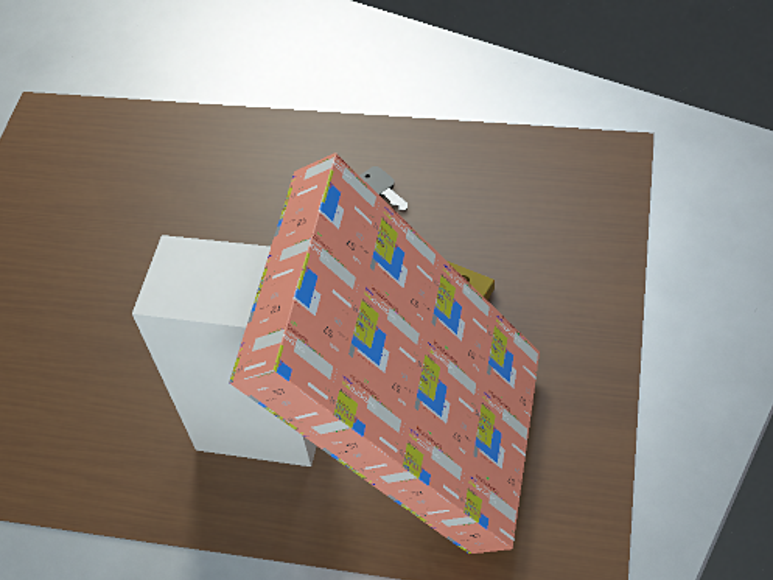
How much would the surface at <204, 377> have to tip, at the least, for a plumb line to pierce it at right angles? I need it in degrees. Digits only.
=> 90
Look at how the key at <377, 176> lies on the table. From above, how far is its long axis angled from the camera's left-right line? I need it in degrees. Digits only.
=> 50
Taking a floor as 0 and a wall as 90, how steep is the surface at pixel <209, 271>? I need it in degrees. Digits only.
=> 0
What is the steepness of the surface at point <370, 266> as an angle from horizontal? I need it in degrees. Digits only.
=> 55
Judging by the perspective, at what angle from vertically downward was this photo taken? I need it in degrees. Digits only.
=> 37
